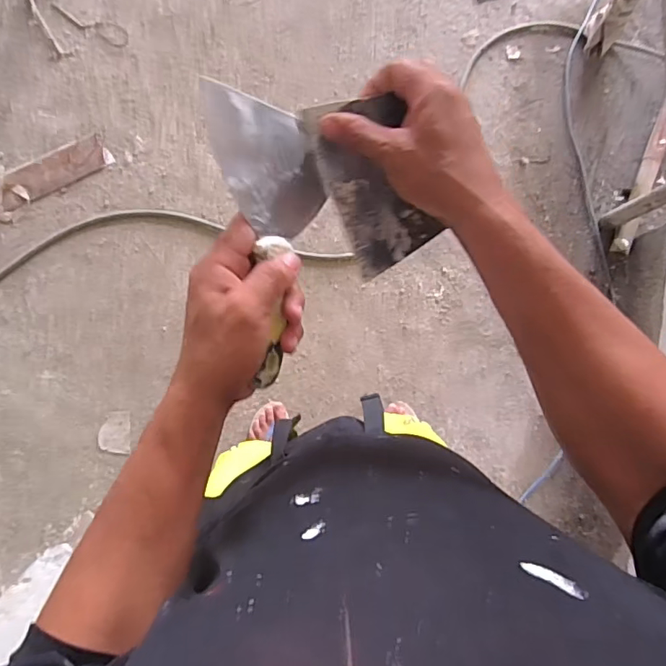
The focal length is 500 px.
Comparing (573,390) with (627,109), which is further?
(627,109)

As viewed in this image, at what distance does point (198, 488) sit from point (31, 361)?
128.6 centimetres

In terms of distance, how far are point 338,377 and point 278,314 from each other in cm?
109.6

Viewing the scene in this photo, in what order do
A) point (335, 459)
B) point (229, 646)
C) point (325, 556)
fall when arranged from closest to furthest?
point (229, 646) → point (325, 556) → point (335, 459)

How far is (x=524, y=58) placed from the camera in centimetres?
151.9

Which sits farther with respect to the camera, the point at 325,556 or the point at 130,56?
the point at 130,56

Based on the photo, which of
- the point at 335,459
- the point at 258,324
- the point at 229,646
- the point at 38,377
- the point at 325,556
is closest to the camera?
the point at 229,646

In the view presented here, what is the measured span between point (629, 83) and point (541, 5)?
1.181 ft

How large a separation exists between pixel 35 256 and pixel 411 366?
3.709ft

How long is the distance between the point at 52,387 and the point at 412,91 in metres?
1.400

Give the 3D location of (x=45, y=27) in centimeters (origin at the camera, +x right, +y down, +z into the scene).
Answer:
(-87.0, -92.2, 147.8)

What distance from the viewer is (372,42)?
151.7 centimetres

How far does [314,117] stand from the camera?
0.374m

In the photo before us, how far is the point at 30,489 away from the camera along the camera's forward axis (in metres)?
1.387

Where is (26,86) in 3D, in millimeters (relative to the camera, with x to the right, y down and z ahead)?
(-924, -744, 1479)

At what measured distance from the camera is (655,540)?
0.294 metres

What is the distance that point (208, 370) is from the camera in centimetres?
33.2

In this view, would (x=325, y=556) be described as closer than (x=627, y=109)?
Yes

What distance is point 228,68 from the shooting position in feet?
4.929

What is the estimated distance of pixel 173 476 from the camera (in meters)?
0.344

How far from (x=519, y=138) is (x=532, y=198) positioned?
19.0cm

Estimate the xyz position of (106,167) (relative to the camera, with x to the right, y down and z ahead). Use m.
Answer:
(-0.669, -0.488, 1.457)

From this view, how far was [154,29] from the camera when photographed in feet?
4.950
